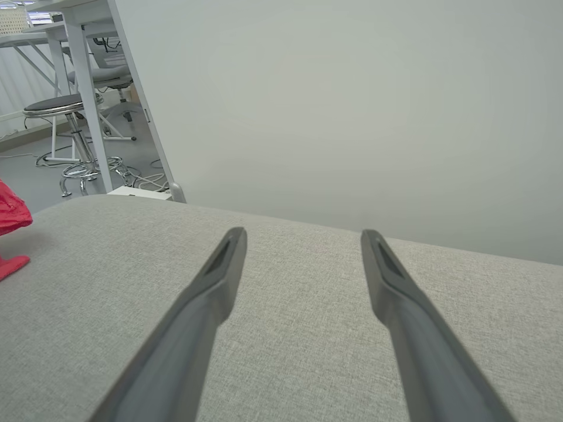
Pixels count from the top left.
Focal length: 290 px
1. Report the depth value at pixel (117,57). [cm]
217.8 cm
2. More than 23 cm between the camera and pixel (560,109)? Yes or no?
yes
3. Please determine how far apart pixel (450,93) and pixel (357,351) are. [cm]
38.9 cm
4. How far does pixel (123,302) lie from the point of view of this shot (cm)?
29.7 cm
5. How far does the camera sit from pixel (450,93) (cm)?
40.8 cm
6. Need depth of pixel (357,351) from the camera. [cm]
22.4 cm
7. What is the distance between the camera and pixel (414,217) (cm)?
53.4 cm
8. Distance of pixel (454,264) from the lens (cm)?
31.0 cm
